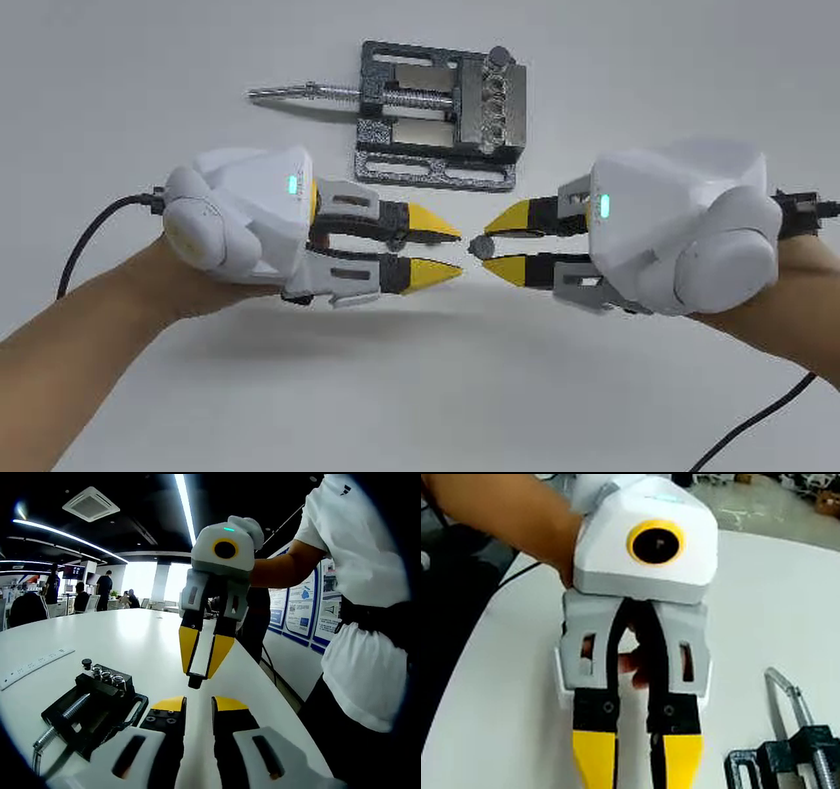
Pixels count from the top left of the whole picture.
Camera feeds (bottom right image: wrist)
- Depth estimate for the surface at column 752, row 558, please.
- 53.6 centimeters
- Find which of the surface at column 679, row 574 and the surface at column 439, row 751 lies farther from the camera.
- the surface at column 439, row 751
- Judging from the image, how far is the surface at column 551, row 761 from the surface at column 585, row 501?
- 19.7 centimeters
- what's the gap in depth from the surface at column 585, row 501 to the surface at column 551, row 761
- 7.7 centimeters
- How far from the camera would you say the surface at column 776, row 712 is?
- 27.5 centimeters
- Distance from the surface at column 439, row 751 to the surface at column 679, row 574?
- 26.1 centimeters
